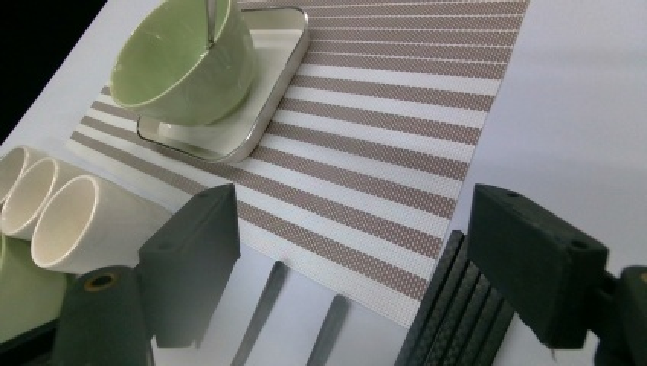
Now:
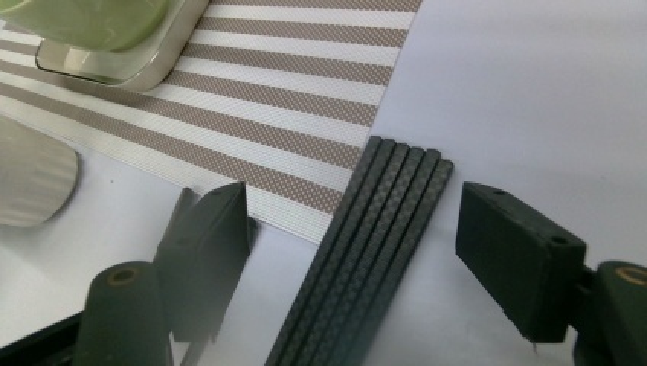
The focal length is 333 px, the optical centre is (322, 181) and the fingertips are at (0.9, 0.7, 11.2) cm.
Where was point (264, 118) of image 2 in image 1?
[348, 200]
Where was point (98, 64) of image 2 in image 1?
[189, 135]
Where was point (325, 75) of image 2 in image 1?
[403, 164]
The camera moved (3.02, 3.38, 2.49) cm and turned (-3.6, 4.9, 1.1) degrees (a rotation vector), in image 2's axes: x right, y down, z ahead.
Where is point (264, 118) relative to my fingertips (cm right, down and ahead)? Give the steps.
Match in image 1: (348, 200)
Lens distortion: small
With the camera's turn undone = (348, 200) rotated by (3.6, -4.9, -1.1) degrees = (320, 179)
Parallax in y = 179 - 118 = 61 px
Pixels from centre = 179 - 181 = -2 px
Depth = (focal length * move down - pixels from centre * move ahead) / parallax = (333 * 3.38 - (-2) * 2.49) / 61 = (1125.54 - (-4.98)) / 61 = 1130.52 / 61 = 18.5 cm
Right of the camera = (x - centre x) * depth / focal length = (264 - 322) * 18.5 / 333 = -3.2 cm
Down from the camera = (y - centre y) * depth / focal length = (118 - 181) * 18.5 / 333 = -3.5 cm
Offset = (right, down, depth) - fingertips = (-3.2, -3.5, 18.5) - (0.9, 0.7, 11.2) = (-4.1, -4.2, 7.3) cm
Between the fingers? no
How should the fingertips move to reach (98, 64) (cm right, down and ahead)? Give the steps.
Match in image 1: (189, 135)
Lens distortion: small
With the camera's turn undone = (189, 135) rotated by (3.6, -4.9, -1.1) degrees = (152, 114)
Parallax in x = 152 - 98 = 54 px
Pixels from centre = 152 - 322 = -170 px
Depth = (focal length * move right - pixels from centre * move ahead) / parallax = (333 * 3.02 - (-170) * 2.49) / 54 = (1005.66 - (-423.3)) / 54 = 1428.96 / 54 = 26.5 cm
Right of the camera ~ -18.1 cm
Down from the camera ~ -9.4 cm
Offset = (right, down, depth) - fingertips = (-18.1, -9.4, 26.5) - (0.9, 0.7, 11.2) = (-19.0, -10.1, 15.3) cm
Between the fingers? no
